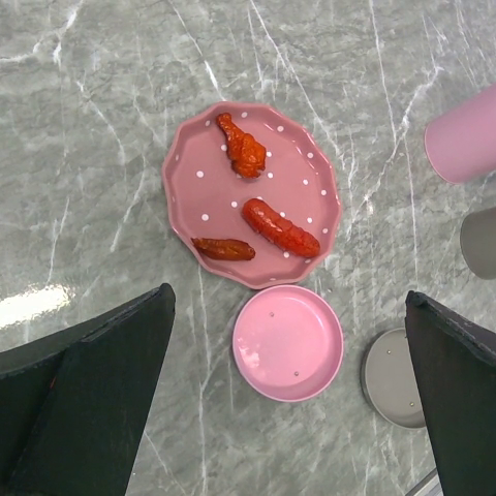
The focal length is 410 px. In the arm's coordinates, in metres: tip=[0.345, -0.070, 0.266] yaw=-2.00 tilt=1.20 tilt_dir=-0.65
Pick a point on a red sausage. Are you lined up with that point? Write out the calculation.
Red sausage: pixel (288, 237)
Going straight down, the gripper lands at: (159, 331)
Offset right in the image: about 0.109 m
Offset up in the image: about 0.096 m
Image right, in the arm's axes = (cos(yaw), sin(yaw)) = (cos(-2.00), sin(-2.00)) = (-0.416, -0.909)
Image up, in the arm's axes = (-sin(yaw), cos(yaw)) = (0.909, -0.416)
Move = offset right * image right + offset up * image up = 0.109 * (-0.416, -0.909) + 0.096 * (0.909, -0.416) = (0.042, -0.139) m
New position = tip + move = (0.345, -0.070) + (0.042, -0.139) = (0.387, -0.209) m
Length of the move = sqrt(0.042^2 + (-0.139)^2) = 0.145 m
Lined up (within 0.02 m)? 0.145 >= 0.02, so no
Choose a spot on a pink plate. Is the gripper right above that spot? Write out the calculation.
Pink plate: pixel (288, 333)
Going straight down, the gripper lands at: (159, 331)
Offset right in the image: about 0.126 m
Offset up in the image: about 0.003 m
Image right, in the arm's axes = (cos(yaw), sin(yaw)) = (cos(-2.00), sin(-2.00)) = (-0.416, -0.909)
Image up, in the arm's axes = (-sin(yaw), cos(yaw)) = (0.909, -0.416)
Move = offset right * image right + offset up * image up = 0.126 * (-0.416, -0.909) + 0.003 * (0.909, -0.416) = (-0.050, -0.116) m
New position = tip + move = (0.345, -0.070) + (-0.050, -0.116) = (0.295, -0.186) m
Length of the move = sqrt((-0.050)^2 + (-0.116)^2) = 0.126 m
Lined up (within 0.02 m)? 0.126 >= 0.02, so no
